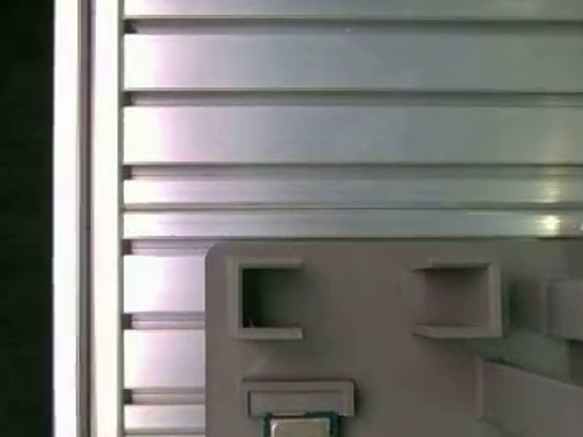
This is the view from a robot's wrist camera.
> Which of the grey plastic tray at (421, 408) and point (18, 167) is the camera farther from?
Point (18, 167).
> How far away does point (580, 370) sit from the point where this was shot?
34.9 cm.
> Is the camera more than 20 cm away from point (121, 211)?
Yes.
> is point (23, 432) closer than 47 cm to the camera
No.
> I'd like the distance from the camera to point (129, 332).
34.1 cm.
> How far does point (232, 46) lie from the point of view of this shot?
36.0 cm.
